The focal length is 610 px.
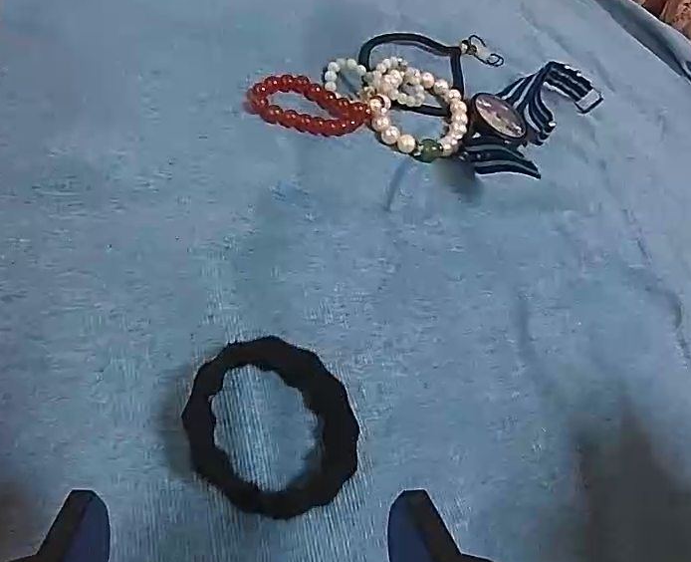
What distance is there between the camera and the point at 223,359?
186 mm

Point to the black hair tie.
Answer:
(269, 438)

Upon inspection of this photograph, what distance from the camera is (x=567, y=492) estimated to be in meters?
0.216

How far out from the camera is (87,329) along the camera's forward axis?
171mm

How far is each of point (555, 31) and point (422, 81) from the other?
0.785 feet

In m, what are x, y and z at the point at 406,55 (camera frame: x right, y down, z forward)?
(0.040, -0.135, 0.349)

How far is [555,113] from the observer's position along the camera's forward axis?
39.0cm

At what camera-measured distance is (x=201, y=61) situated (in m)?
0.267

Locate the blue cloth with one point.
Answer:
(96, 155)

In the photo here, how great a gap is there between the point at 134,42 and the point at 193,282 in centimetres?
13.5

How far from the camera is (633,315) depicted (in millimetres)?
302

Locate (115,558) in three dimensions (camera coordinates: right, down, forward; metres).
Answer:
(-0.058, 0.071, 0.137)

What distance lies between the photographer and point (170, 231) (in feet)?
0.675

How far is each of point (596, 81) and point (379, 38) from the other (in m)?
0.230

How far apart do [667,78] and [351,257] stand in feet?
1.785

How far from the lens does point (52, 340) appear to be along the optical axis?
0.538ft

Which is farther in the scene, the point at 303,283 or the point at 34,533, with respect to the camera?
the point at 303,283

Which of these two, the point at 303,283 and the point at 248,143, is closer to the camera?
the point at 303,283
